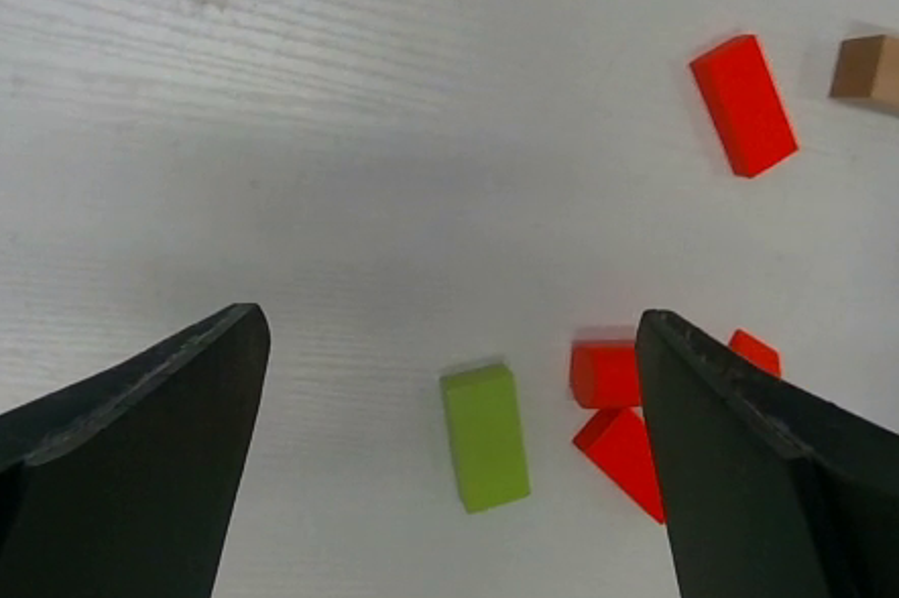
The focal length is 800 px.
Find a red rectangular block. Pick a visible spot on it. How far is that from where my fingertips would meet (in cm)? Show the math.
Where the fingertips would meet: pixel (450, 324), depth ≈ 14.9 cm
Red rectangular block: pixel (603, 365), depth ≈ 29.1 cm
Ahead = object depth - fingertip depth = 29.1 - 14.9 = 14.2 cm
Right of the fingertips ≈ 5.0 cm
Down from the fingertips ≈ 3.1 cm
Straight-line distance = sqrt(ahead^2 + right^2 + down^2) = sqrt(14.2^2 + 5.0^2 + 3.1^2) = 15.4 cm
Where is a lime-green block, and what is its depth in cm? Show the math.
Location: (481, 405)
Edges: (476, 372), (497, 504)
Apparent size = sqrt((497 - 476)^2 + (504 - 372)^2) = 134 px
Physical size ≈ 5.1 cm
Depth = focal length * physical size / apparent size = 800 * 5.1 / 134 = 30.4 cm
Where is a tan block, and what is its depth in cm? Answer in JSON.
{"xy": [891, 74], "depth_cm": 30.4}
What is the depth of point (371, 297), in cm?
28.1
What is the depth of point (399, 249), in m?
0.282
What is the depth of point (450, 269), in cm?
28.8
